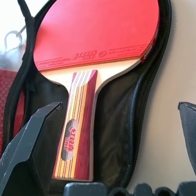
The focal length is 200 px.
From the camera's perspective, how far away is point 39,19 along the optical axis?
0.28m

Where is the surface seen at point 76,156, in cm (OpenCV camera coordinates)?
(-1.5, 4.3, 14.9)

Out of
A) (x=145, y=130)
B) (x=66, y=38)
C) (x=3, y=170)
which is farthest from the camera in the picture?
(x=66, y=38)

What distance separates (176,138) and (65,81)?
11.5 centimetres

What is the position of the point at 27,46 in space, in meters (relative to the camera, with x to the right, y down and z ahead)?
(-0.085, -0.062, 0.248)

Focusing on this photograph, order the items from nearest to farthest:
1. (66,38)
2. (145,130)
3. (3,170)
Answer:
1. (3,170)
2. (145,130)
3. (66,38)

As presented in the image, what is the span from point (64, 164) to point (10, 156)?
0.257 feet

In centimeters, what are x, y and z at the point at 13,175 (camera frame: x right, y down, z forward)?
(-2.9, 2.7, 7.1)

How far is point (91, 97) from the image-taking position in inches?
6.87

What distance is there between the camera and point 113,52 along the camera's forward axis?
0.19 metres

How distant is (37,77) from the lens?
229mm

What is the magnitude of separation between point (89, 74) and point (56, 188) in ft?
0.32

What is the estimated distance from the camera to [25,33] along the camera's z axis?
0.29m

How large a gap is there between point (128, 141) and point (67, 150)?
4.7cm

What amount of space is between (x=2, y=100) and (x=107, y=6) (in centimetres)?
15.7

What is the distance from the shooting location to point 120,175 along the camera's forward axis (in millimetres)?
148

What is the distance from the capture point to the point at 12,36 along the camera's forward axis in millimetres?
293

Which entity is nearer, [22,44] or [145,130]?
[145,130]

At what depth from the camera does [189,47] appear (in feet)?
0.59

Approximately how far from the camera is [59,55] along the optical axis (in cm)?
22.3

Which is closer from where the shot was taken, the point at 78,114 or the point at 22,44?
the point at 78,114

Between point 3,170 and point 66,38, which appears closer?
point 3,170

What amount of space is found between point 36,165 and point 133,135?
9.2 centimetres
